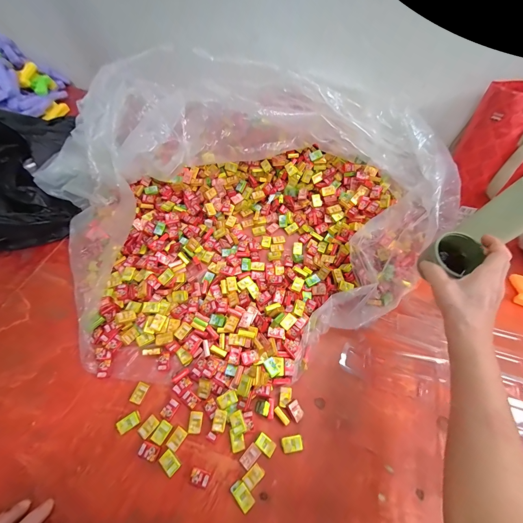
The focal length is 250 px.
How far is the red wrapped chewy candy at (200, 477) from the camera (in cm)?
31.9
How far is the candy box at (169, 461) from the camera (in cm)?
32.4
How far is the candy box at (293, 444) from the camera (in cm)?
34.0
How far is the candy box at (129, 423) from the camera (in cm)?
34.3
